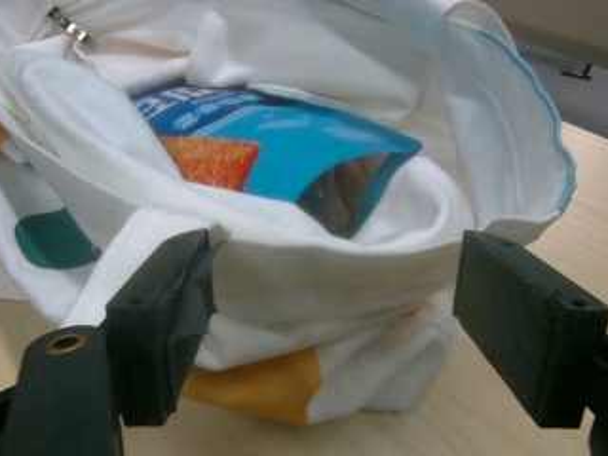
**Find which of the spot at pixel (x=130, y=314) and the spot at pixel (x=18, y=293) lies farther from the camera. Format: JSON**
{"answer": "spot at pixel (x=18, y=293)"}

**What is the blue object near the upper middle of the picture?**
It is a shiny blue packet with an orange picture on it.

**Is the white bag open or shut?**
Open

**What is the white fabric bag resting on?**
The bag is resting on a light wooden surface.

